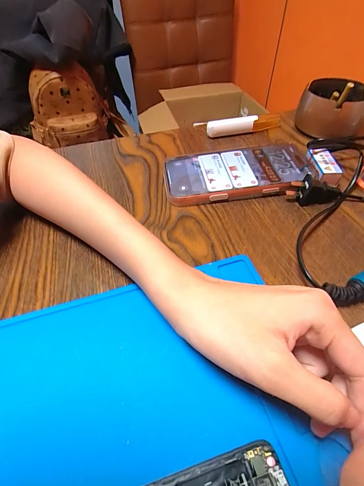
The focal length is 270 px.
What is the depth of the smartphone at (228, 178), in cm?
30.8
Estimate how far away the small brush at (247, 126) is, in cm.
37.0
